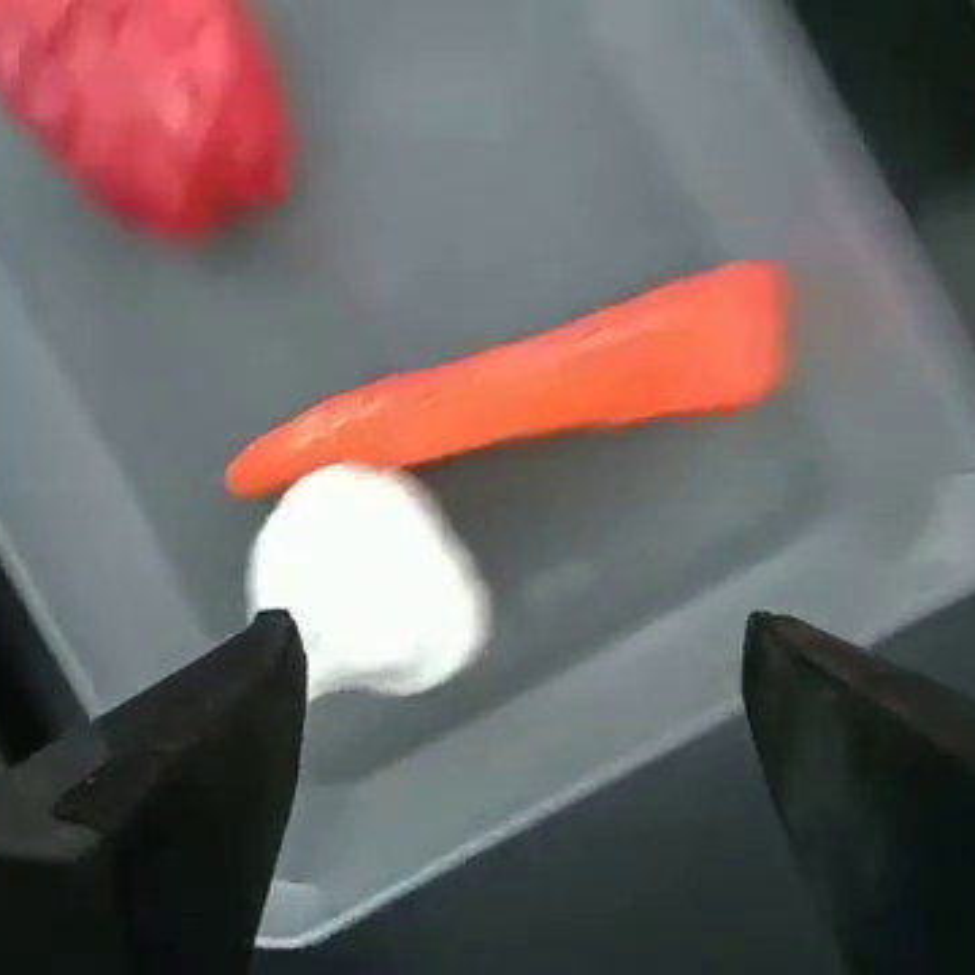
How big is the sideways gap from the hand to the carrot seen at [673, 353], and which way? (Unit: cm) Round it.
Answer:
4 cm to the right
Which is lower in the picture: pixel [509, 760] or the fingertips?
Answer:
Pixel [509, 760]
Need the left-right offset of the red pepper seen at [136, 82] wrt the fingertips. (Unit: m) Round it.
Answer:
0.08 m to the left
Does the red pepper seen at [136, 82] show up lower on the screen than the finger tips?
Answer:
No
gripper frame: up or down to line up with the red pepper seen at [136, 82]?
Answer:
Up
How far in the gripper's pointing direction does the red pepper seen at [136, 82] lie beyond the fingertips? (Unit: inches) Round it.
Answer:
Around 4 in
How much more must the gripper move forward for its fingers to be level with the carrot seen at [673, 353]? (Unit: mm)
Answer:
Around 111 mm
